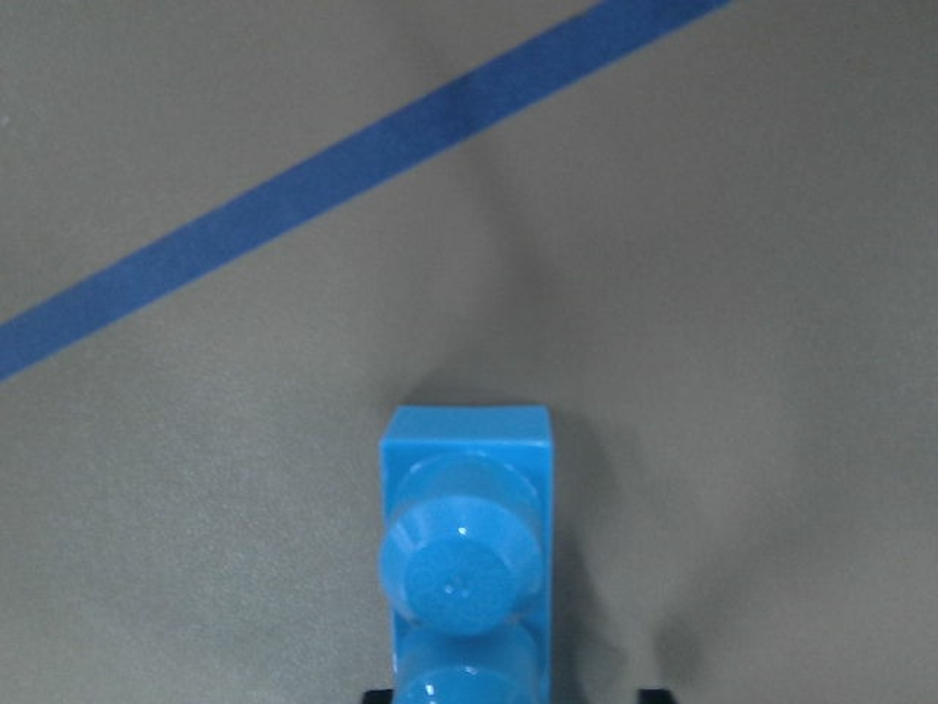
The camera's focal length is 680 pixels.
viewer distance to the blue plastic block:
4.5 inches
